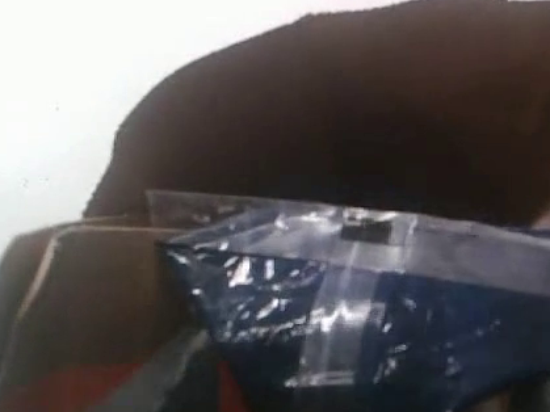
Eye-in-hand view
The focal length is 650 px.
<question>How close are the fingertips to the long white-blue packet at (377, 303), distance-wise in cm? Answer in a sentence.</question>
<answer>The long white-blue packet at (377, 303) sits 2.4 cm from the gripper's fingertips.</answer>
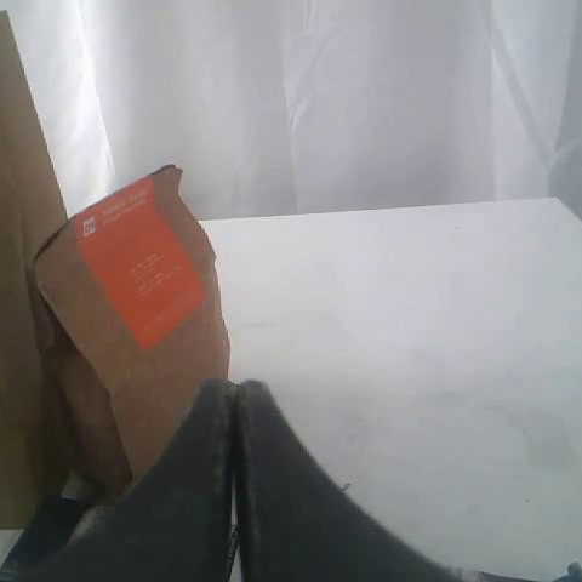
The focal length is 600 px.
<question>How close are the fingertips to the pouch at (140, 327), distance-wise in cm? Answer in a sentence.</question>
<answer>The pouch at (140, 327) sits 22.0 cm from the gripper's fingertips.</answer>
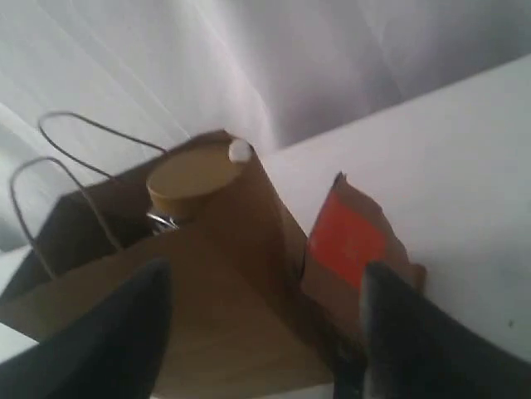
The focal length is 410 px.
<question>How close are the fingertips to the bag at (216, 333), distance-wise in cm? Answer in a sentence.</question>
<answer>The bag at (216, 333) sits 27.7 cm from the gripper's fingertips.</answer>
